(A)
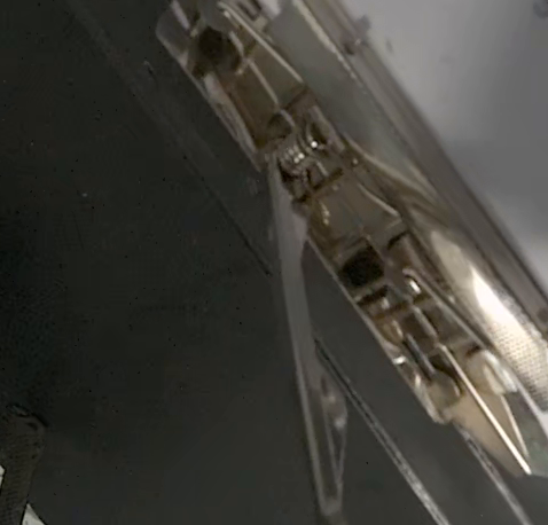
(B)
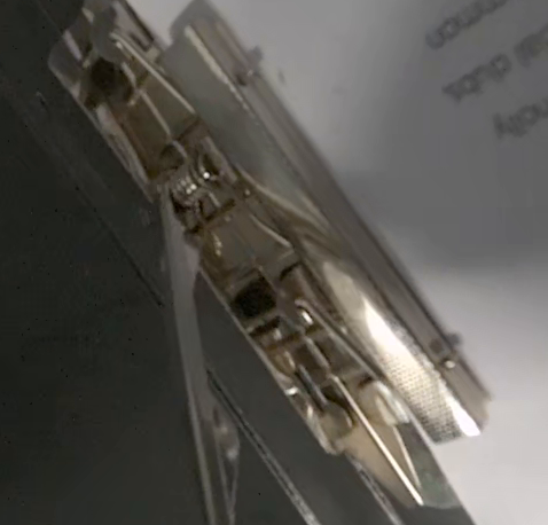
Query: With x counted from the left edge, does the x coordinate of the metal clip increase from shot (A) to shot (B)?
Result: no
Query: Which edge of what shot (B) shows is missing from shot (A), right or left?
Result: right
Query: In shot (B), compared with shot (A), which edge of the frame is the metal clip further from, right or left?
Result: right
